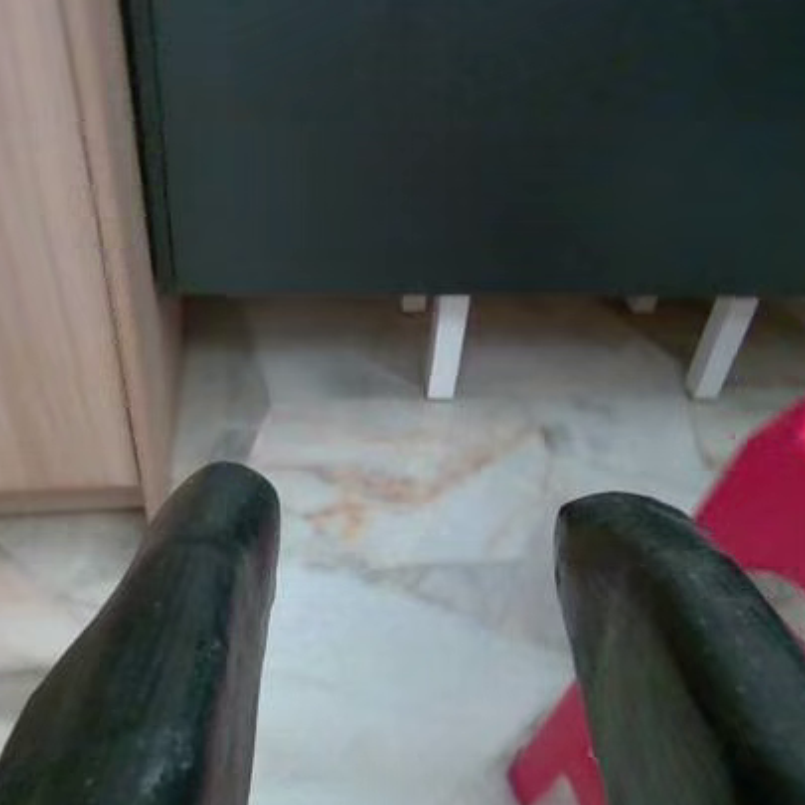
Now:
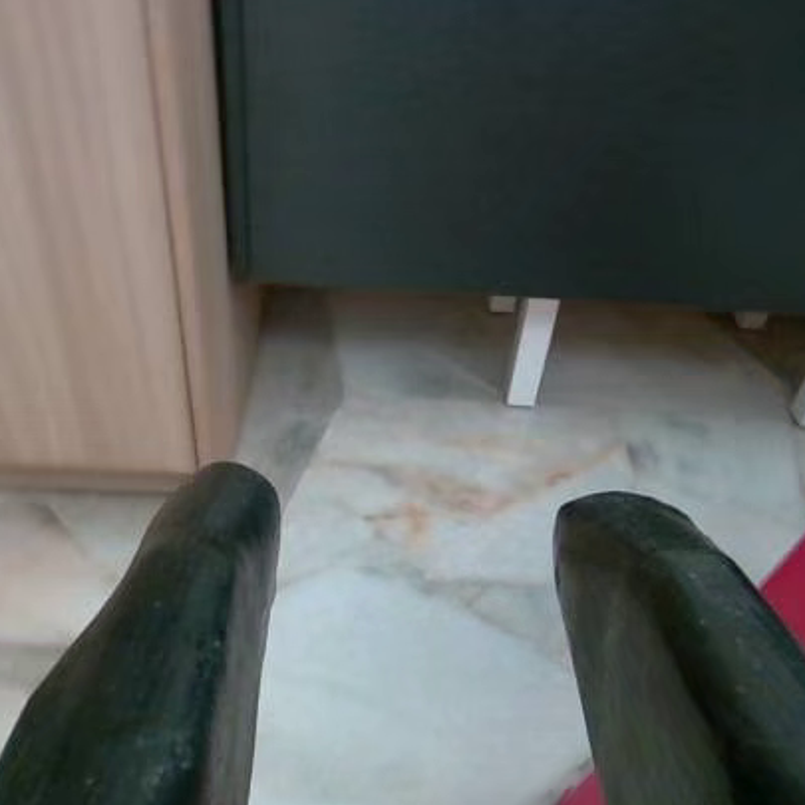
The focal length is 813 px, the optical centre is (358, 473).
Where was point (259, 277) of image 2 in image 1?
[184, 292]
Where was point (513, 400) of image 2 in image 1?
[433, 394]
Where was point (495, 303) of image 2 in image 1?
[407, 303]
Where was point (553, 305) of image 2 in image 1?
[464, 301]
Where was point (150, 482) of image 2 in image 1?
[91, 498]
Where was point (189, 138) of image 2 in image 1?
[115, 160]
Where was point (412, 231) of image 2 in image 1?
[329, 239]
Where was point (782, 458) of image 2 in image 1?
[681, 429]
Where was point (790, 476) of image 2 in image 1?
[689, 445]
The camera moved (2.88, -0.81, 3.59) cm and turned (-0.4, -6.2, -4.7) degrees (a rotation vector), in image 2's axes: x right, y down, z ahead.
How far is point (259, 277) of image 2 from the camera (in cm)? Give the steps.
In image 1: (184, 292)
Lens distortion: small
With the camera's turn undone = (184, 292) rotated by (0.4, 6.2, 4.7) degrees = (289, 279)
Disparity in x = 289 - 259 = 30 px
Pixels from centre = 289 - 358 = -69 px
Depth = (focal length * move right - pixels from centre * move ahead) / disparity = (813 * 2.88 - (-69) * 3.59) / 30 = (2341.44 - (-247.71)) / 30 = 2589.15 / 30 = 86.3 cm
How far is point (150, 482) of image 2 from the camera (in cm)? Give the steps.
In image 1: (91, 498)
Lens distortion: small
With the camera's turn undone = (91, 498) rotated by (0.4, 6.2, 4.7) degrees = (185, 474)
Disparity in x = 185 - 150 = 35 px
Pixels from centre = 185 - 358 = -173 px
Depth = (focal length * move right - pixels from centre * move ahead) / disparity = (813 * 2.88 - (-173) * 3.59) / 35 = (2341.44 - (-621.07)) / 35 = 2962.51 / 35 = 84.6 cm
